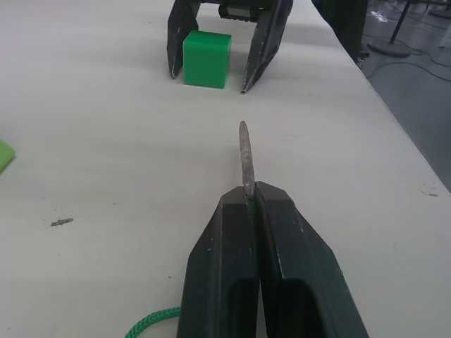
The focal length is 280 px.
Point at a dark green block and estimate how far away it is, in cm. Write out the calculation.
Location: (206, 48)
Edge pixels: (202, 85), (208, 32)
Size in the image = sqrt((208 - 202)**2 + (85 - 32)**2) = 53 px
Real size ~ 3.5 cm
Depth = focal length * real size / size in the image = 280 * 3.5 / 53 = 18.5 cm
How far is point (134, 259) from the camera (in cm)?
9.4
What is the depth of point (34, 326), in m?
0.078
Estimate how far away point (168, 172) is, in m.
0.126
